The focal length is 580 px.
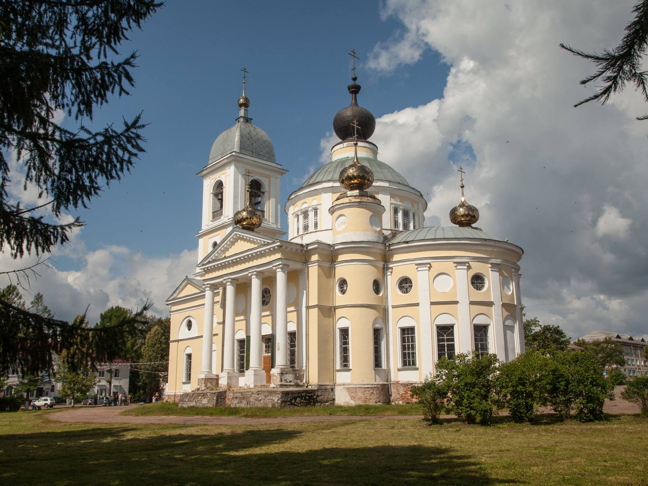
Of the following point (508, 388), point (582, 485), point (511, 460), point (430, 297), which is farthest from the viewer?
point (430, 297)

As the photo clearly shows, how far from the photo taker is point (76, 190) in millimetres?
7464

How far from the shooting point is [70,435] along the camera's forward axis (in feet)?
52.6

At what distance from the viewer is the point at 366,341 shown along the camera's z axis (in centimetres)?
2540

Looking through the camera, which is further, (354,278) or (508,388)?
(354,278)

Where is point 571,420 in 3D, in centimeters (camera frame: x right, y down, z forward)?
(668, 478, 1547)

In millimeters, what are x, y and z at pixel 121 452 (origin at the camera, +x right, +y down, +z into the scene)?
(-4146, 4298, 11865)

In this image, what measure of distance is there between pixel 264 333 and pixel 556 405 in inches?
628

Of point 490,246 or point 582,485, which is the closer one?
point 582,485

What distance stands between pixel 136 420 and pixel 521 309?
17.8 metres

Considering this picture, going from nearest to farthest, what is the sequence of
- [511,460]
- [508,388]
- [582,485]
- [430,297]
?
[582,485]
[511,460]
[508,388]
[430,297]

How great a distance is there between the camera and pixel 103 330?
24.1ft

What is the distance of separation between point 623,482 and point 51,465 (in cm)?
908

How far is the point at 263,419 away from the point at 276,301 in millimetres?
8228

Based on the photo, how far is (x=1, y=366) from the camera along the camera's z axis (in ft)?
22.5

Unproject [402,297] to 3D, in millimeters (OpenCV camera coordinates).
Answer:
(3558, 2482, 26073)

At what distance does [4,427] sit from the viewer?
19.9m

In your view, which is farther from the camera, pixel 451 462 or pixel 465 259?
pixel 465 259

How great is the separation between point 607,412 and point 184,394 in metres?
18.8

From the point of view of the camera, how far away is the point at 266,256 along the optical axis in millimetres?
27265

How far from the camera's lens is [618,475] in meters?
8.16

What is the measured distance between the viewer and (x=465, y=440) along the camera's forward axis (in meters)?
12.0

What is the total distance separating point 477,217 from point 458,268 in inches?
245
